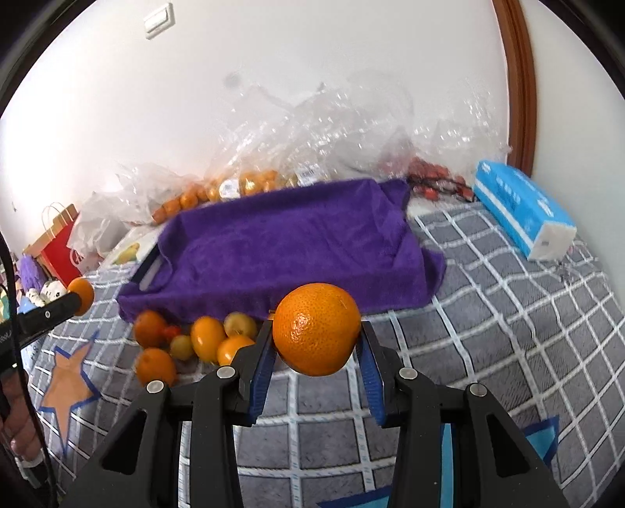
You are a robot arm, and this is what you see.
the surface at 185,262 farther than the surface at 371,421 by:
17 cm
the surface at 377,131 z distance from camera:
30 cm
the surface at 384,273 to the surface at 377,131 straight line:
23 cm
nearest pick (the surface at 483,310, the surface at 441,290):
The surface at 483,310
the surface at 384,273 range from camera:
18 cm
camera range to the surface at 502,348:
13 cm
